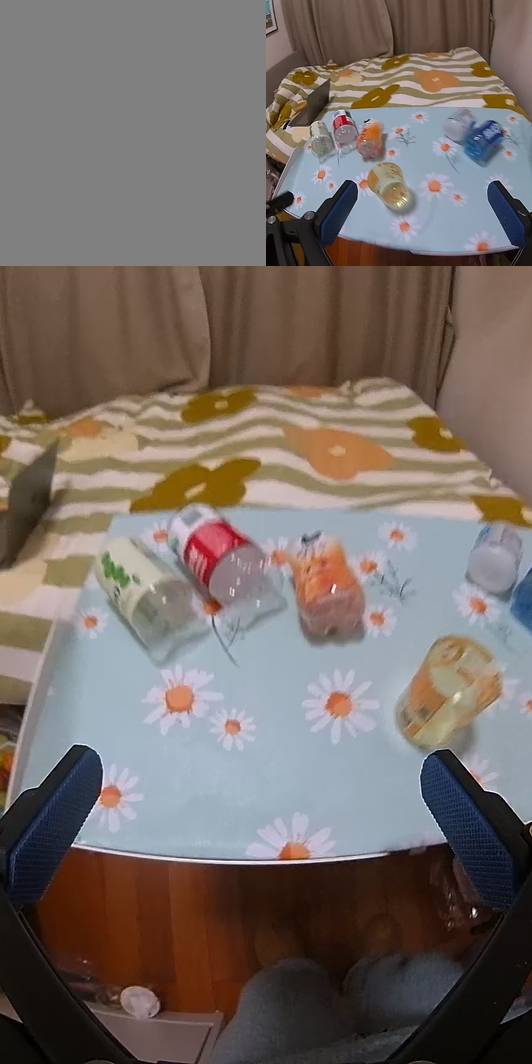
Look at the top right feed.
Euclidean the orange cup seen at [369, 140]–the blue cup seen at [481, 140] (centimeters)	24
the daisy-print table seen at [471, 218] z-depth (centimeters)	25
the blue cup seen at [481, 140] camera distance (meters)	0.30
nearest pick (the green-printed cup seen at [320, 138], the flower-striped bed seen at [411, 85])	green-printed cup
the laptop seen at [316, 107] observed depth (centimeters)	81
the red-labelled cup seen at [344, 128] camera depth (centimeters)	36
